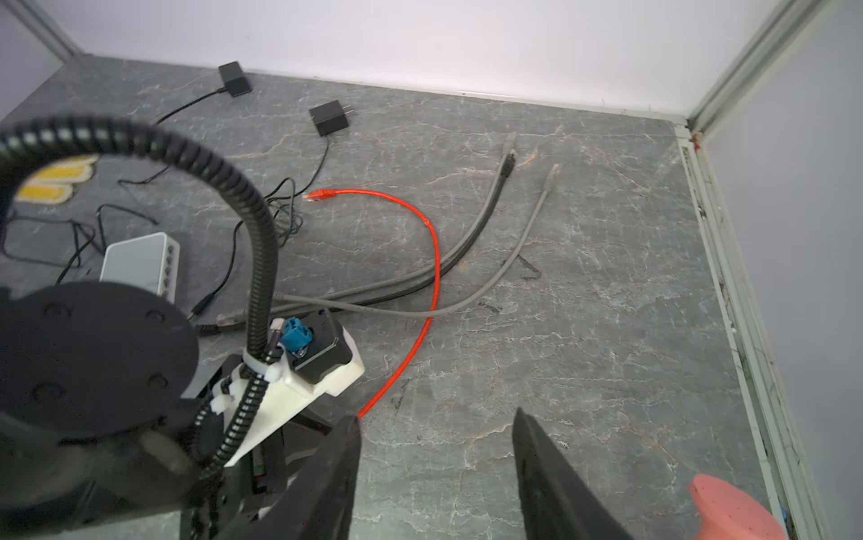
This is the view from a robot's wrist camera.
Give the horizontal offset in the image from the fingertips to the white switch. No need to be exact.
left 14 in

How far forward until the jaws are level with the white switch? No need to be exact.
approx. 10 in

